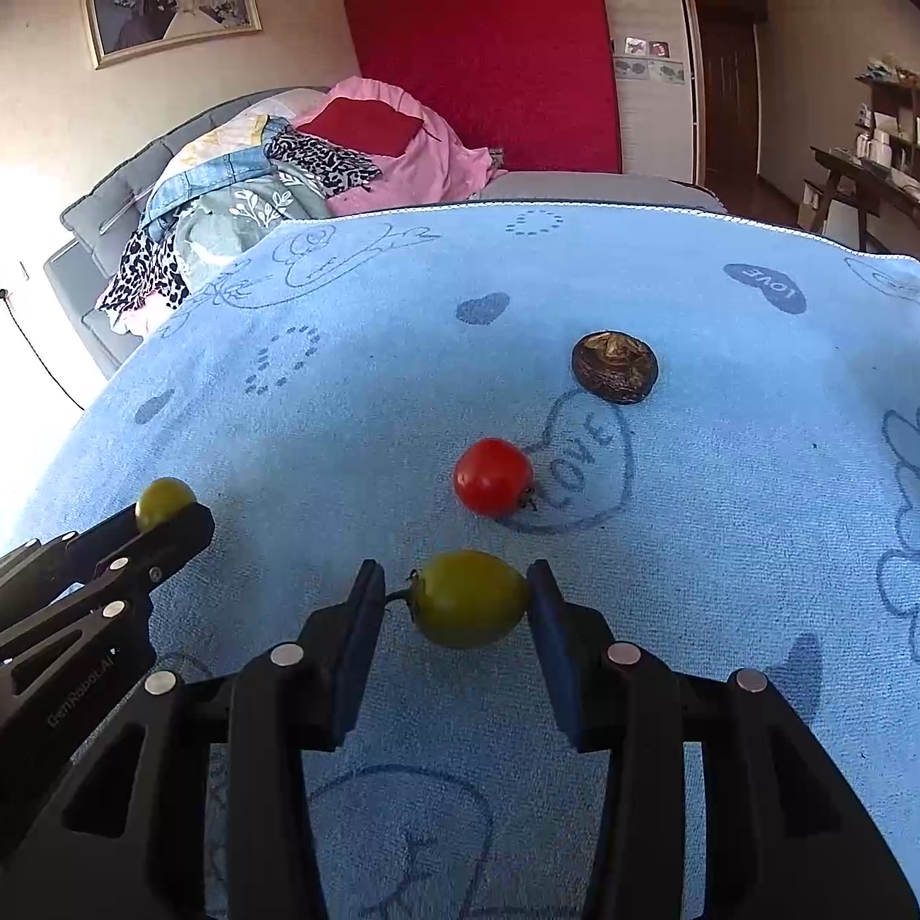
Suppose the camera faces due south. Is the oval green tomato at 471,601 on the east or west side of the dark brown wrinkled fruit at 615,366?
East
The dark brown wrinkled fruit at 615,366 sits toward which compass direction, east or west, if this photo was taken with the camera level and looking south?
West
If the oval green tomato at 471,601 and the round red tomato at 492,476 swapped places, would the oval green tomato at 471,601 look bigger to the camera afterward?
No
